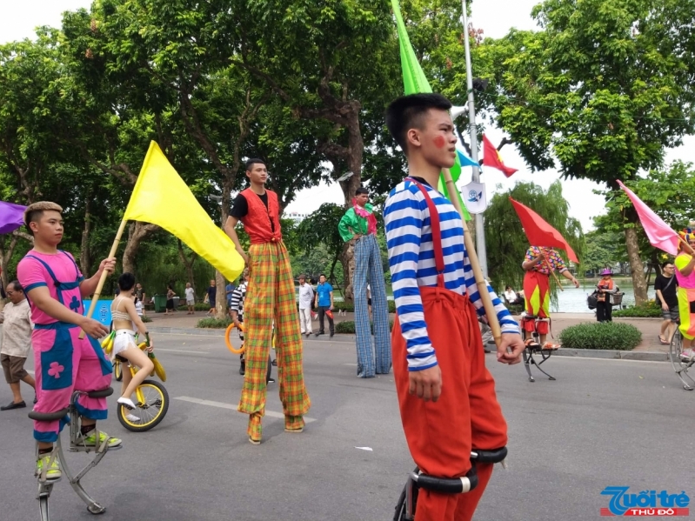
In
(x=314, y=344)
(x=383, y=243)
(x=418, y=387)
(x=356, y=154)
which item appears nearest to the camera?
(x=418, y=387)

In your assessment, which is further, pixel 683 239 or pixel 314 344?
pixel 314 344

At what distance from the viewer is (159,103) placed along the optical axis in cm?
1865

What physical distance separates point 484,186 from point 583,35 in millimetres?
11008

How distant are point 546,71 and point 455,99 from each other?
11.1 feet

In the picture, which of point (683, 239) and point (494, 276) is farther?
point (494, 276)

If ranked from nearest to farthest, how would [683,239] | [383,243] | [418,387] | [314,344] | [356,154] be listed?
1. [418,387]
2. [683,239]
3. [314,344]
4. [356,154]
5. [383,243]

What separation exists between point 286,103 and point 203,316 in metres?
13.9

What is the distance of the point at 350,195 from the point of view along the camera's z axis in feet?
63.3

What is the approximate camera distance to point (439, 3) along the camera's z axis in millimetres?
21799

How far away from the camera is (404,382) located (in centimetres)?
233

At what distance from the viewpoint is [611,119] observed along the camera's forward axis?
18.9m

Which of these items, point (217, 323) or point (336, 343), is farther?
point (217, 323)

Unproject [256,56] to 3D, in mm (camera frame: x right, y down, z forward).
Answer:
(-2578, -5747, 17045)

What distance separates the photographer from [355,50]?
1623cm

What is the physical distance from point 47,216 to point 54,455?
1.37 metres

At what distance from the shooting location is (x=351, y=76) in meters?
17.7

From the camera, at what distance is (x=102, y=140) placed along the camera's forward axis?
934 inches

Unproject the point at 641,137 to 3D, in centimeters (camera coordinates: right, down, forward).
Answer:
(975, -407, 2002)

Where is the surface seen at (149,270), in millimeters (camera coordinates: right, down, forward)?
(-13004, 686, 39585)

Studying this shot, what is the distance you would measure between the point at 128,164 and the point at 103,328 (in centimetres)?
2359

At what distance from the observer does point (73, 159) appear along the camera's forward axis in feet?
83.9

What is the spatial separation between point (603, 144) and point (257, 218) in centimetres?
1651
